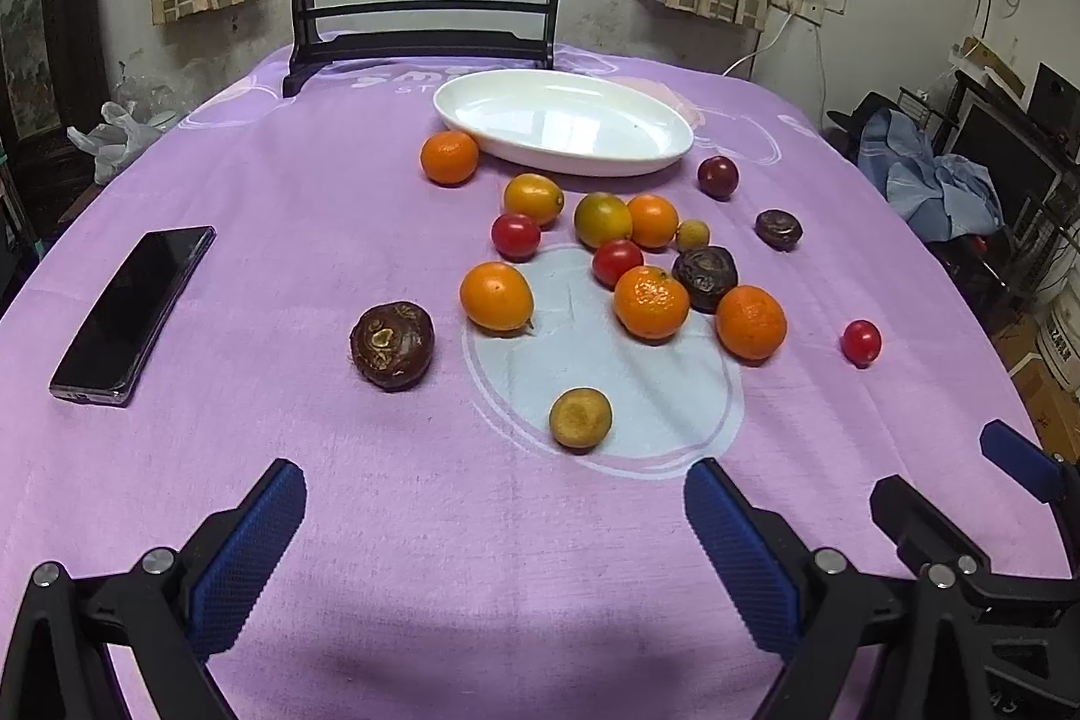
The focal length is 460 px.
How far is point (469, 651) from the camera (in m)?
0.142
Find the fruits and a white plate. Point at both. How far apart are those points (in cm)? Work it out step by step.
Fruits: at (651, 301), depth: about 23.6 cm
White plate: at (565, 122), depth: about 44.1 cm
Gap across the image: about 20.3 cm
Depth gap = 44.1 - 23.6 = 20.5 cm
Distance = sqrt(gap across the image^2 + depth gap^2) = sqrt(20.3^2 + 20.5^2) = 28.9 cm
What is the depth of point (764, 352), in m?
0.232
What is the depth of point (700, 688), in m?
0.128
